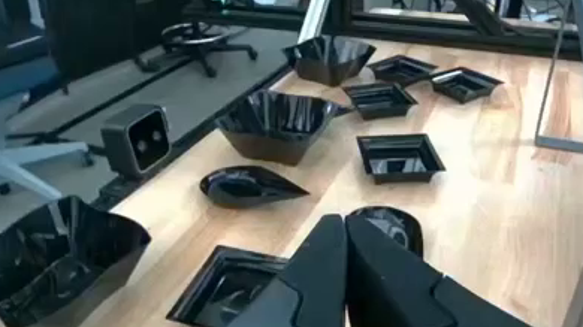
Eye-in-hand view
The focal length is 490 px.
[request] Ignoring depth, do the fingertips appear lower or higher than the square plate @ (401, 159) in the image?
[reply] In the image, the fingertips appear lower than the square plate @ (401, 159).
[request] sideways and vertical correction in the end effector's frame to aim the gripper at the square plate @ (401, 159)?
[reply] Go 6.6 centimetres to the right and 8.4 centimetres down.
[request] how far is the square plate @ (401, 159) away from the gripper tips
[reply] Something like 29.9 centimetres.
